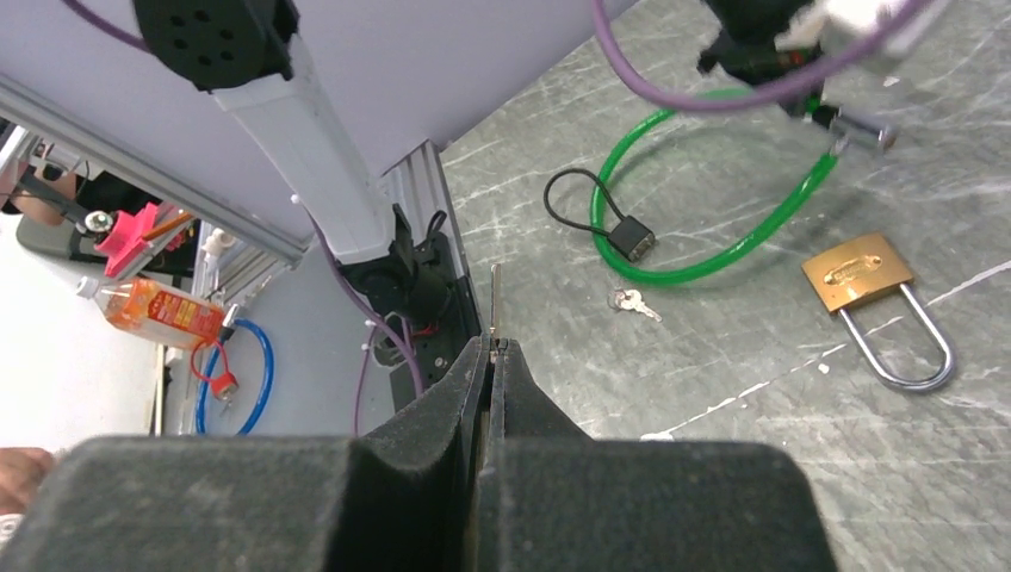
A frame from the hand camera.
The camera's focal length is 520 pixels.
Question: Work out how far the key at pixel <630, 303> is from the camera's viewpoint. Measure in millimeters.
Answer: 477 mm.

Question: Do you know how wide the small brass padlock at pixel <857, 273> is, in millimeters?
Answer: 49 mm.

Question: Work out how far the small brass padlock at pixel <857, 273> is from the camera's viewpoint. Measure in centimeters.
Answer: 37.0 cm.

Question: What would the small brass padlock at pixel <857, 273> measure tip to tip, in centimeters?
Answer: 11.4 cm.

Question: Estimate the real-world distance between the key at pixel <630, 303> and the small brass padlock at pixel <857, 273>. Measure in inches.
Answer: 7.0 in.

